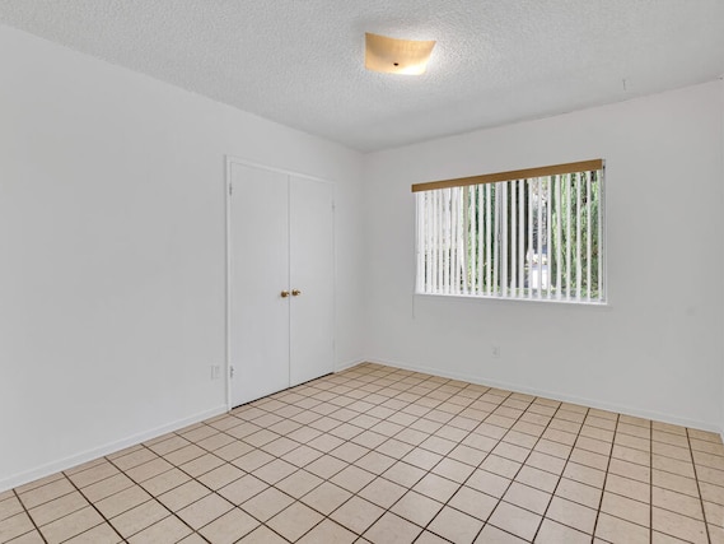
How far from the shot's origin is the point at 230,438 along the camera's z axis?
9.39 ft

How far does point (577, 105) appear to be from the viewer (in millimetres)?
3171

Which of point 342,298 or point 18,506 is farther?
point 342,298

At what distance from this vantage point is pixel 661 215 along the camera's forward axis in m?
2.93

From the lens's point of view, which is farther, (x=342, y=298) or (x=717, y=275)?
(x=342, y=298)

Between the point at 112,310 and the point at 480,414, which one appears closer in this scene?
the point at 112,310

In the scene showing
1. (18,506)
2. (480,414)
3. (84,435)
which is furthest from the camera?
(480,414)

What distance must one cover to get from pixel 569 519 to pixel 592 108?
3048mm

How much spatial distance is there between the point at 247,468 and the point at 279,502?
44 centimetres

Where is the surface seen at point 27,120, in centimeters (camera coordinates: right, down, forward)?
(-193, -88, 235)

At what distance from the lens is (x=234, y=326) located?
136 inches

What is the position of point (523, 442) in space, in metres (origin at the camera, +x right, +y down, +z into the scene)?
(1.13, 1.19, 2.68)

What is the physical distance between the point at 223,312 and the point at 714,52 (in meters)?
3.91

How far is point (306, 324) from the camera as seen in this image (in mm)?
4128

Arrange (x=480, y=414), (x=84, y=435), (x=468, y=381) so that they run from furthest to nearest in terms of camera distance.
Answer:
(x=468, y=381), (x=480, y=414), (x=84, y=435)

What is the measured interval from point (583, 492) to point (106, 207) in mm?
3381

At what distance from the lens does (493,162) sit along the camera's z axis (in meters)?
3.79

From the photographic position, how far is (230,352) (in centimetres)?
340

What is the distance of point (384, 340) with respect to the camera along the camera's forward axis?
468 cm

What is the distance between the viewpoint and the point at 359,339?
4.81 meters

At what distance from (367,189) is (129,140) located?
2655mm

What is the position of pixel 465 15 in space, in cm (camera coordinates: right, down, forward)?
(55, -136, 207)

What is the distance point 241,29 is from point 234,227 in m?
1.58
